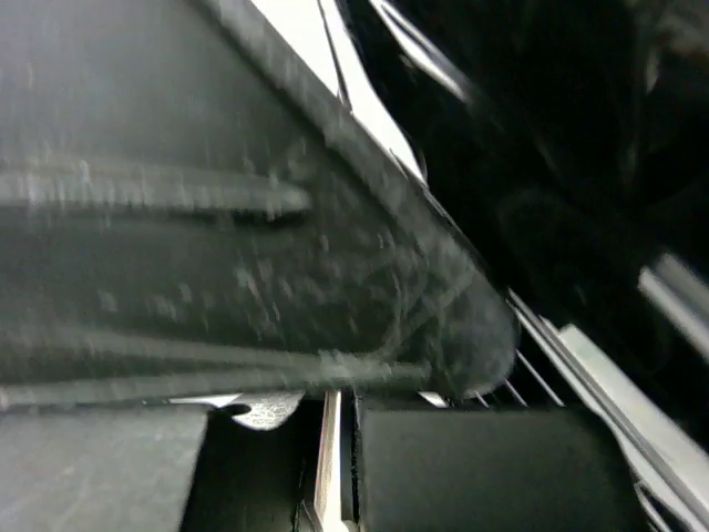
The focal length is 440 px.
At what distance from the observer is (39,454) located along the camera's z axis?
3.1cm

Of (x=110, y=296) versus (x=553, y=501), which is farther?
(x=110, y=296)

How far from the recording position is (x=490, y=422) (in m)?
0.032

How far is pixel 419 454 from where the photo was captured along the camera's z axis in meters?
0.031

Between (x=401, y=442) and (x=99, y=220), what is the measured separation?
0.044 m

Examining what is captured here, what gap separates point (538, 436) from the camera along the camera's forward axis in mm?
31

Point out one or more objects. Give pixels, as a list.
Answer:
- dark shell [221, 222]

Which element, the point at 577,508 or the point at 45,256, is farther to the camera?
the point at 45,256

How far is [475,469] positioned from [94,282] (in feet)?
0.156

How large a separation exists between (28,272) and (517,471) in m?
0.057

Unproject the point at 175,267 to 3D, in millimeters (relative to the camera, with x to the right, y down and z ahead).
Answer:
(-23, -1, 53)

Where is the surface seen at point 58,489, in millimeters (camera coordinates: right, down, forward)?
(-21, 15, 29)

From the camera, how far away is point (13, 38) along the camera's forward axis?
0.152ft

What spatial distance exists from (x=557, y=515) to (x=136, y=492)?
0.029m

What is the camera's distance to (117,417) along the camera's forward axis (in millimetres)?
32

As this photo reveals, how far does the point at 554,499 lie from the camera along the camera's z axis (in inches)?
1.12

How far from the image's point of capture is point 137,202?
5.1cm
